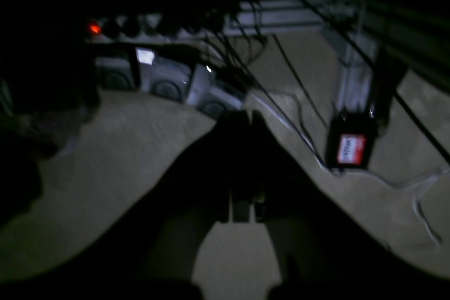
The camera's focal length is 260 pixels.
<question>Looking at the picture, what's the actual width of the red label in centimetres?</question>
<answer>5.9</answer>
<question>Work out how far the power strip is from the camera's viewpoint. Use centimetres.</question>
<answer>49.5</answer>
